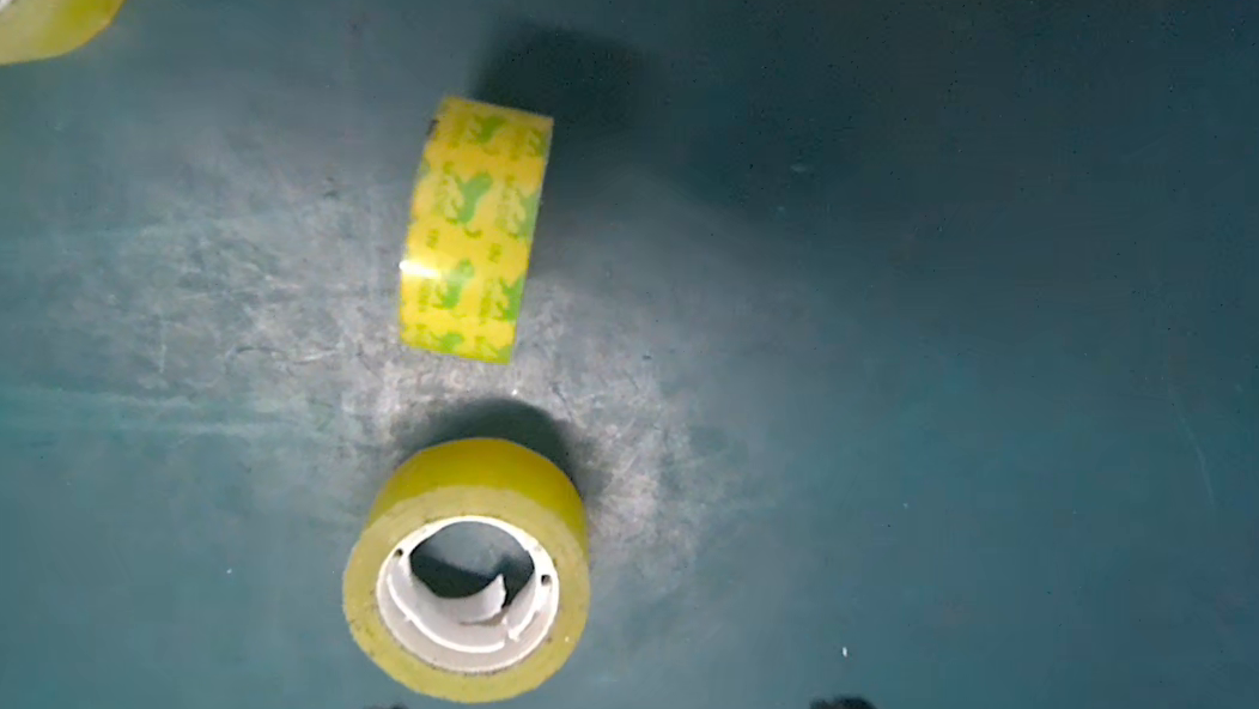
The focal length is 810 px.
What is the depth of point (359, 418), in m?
0.168
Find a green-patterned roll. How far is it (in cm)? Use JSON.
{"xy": [474, 225], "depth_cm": 12.5}
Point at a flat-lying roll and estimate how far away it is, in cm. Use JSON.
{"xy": [468, 588], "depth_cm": 17.8}
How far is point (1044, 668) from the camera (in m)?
0.194
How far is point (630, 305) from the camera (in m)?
0.163
